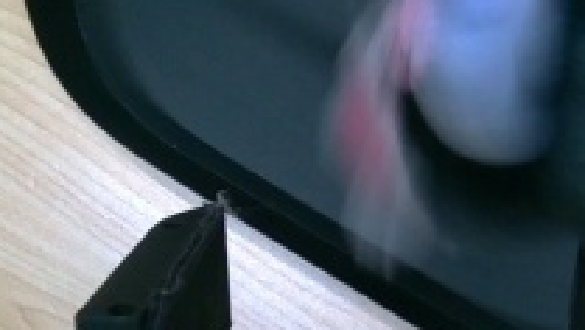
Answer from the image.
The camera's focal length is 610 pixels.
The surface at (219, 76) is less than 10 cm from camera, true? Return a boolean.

false

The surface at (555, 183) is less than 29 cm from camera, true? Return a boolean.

true

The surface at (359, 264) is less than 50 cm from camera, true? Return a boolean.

true

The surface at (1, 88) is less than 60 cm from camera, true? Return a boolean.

true

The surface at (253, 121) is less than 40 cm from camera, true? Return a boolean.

true

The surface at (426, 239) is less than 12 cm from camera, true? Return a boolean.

false

